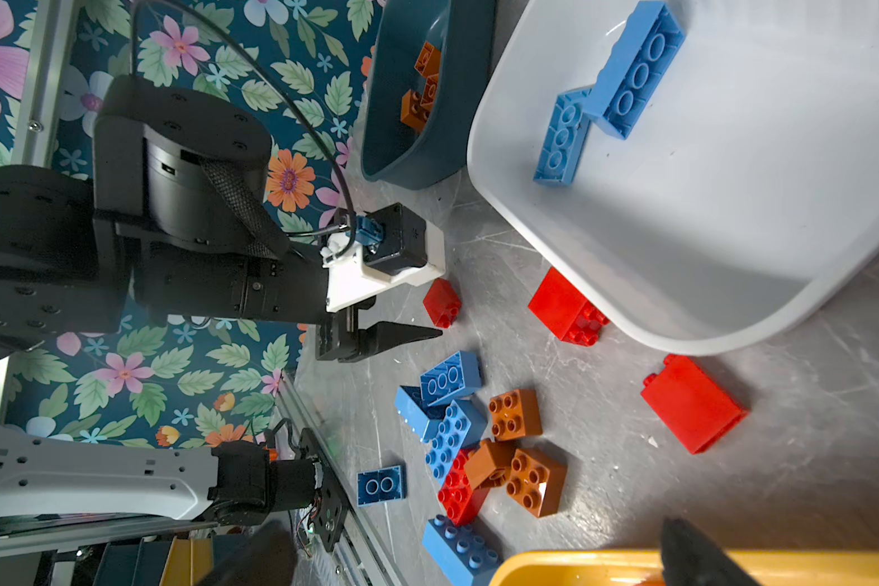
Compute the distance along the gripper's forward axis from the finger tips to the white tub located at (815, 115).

141 mm along the approach axis.

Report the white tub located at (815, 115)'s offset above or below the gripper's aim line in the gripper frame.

Go 91 mm up.

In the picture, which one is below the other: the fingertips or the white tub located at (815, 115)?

In the picture, the fingertips are below the white tub located at (815, 115).

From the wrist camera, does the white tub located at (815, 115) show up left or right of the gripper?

Should be right.

